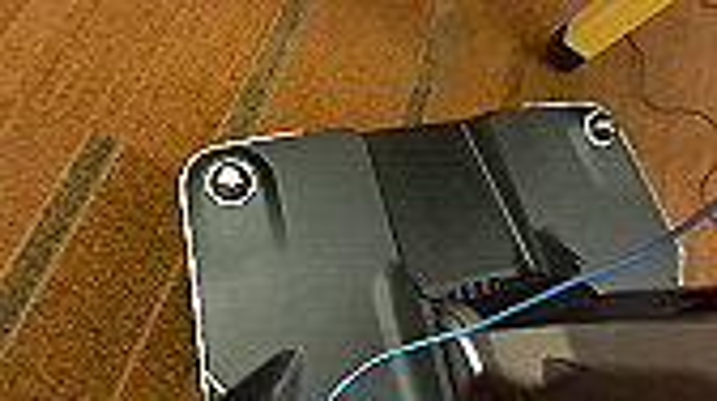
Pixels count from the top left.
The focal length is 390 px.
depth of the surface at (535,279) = 47 centimeters
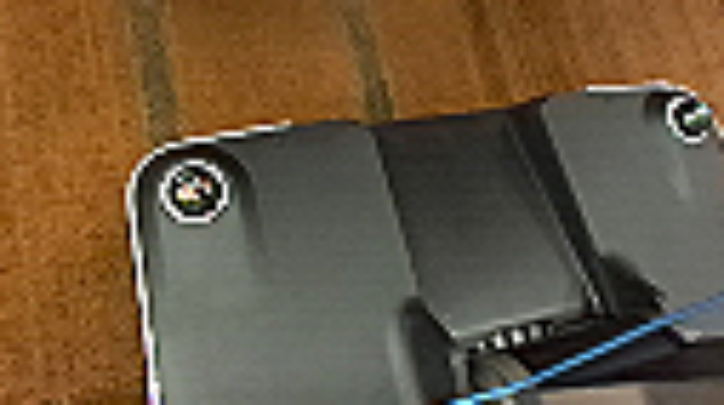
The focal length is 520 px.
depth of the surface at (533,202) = 54 centimeters
